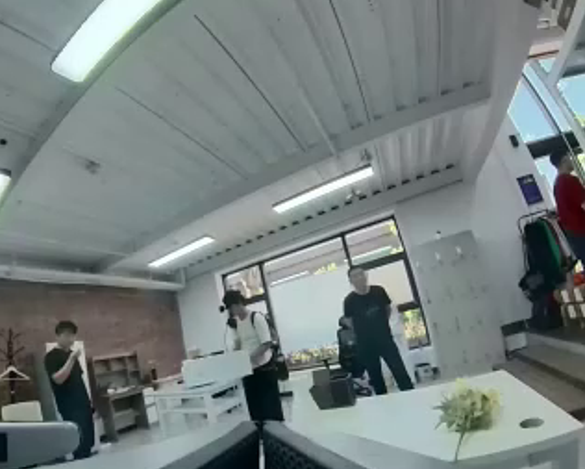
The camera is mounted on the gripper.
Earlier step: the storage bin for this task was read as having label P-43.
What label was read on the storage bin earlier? P-43
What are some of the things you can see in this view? People, white tables, flowers, windows, ceiling lights, hanging clothes
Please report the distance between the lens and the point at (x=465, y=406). 1.8 ft.
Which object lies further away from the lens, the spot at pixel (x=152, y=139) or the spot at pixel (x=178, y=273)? The spot at pixel (x=178, y=273).
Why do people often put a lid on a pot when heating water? A lid traps heat, so the water boils faster.
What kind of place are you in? An indoor office-like room
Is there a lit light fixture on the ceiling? Yes, there are lit light fixtures on the ceiling.
